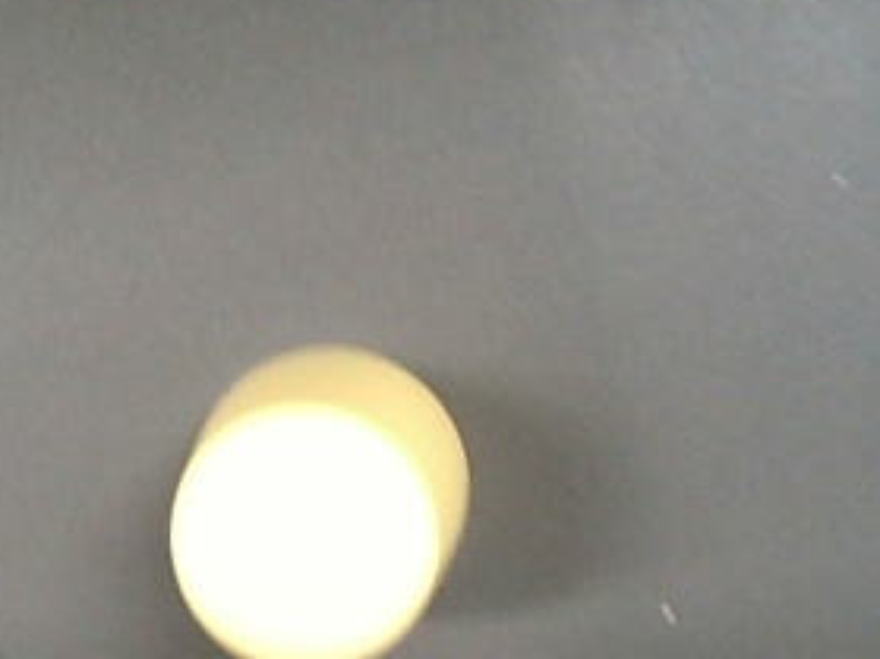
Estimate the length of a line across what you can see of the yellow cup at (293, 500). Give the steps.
Actual size ≈ 6.0 cm
Opposite edges: (193, 450), (447, 577)
Size in the image = √((447 - 193)² + (577 - 450)²) = 284 px
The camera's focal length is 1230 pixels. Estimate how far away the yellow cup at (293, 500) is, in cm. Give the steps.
Depth = focal length × actual size / size in the image = 1230 × 6.0 / 284 = 26.0 cm
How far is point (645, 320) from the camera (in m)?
0.324
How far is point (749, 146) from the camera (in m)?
0.316
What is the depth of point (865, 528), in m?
0.324
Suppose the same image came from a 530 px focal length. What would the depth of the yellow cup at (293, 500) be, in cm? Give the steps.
Depth = focal length × actual size / size in the image = 530 × 6.0 / 284 = 11.2 cm
